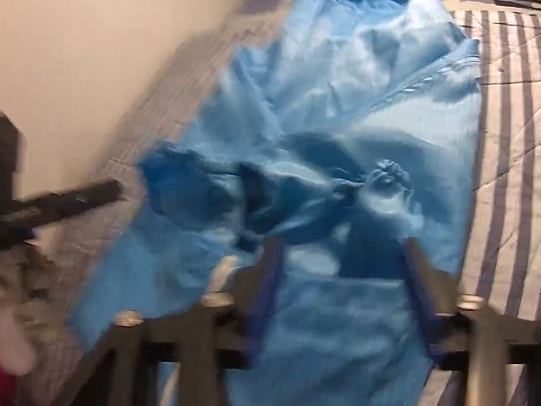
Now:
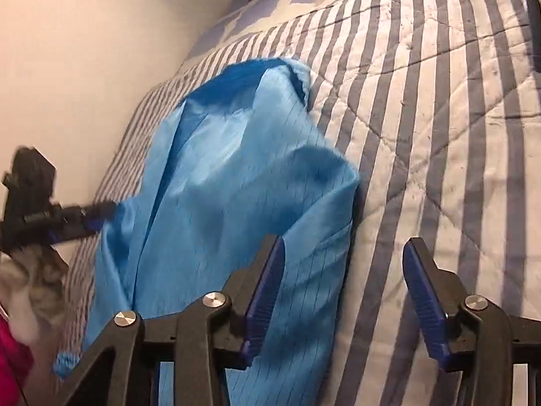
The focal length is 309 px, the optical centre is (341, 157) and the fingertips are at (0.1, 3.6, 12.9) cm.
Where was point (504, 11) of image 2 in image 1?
out of view
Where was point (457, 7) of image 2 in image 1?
[535, 50]
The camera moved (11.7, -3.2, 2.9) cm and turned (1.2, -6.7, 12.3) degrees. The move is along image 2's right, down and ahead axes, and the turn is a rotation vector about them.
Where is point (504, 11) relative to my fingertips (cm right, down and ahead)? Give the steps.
Same point in image 1: out of view, so can't triangulate
Depth ≈ 19.9 cm
Right of the camera ≈ 12.9 cm
Down from the camera ≈ -11.5 cm
From the fingertips = (right, down, depth) - fingertips = (12.9, -11.5, 19.9) - (0.1, 3.6, 12.9) = (12.8, -15.1, 7.0) cm
If I closed now, would that point be between the fingertips? no
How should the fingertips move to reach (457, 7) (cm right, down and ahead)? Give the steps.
Same point in image 1: (535, 50)
Lens distortion: too large to triangulate
Depth ≈ 22.6 cm
Right of the camera ≈ 9.9 cm
Down from the camera ≈ -12.7 cm
From the fingertips = (right, down, depth) - fingertips = (9.9, -12.7, 22.6) - (0.1, 3.6, 12.9) = (9.8, -16.3, 9.7) cm
If I closed now, would that point be between the fingertips? no
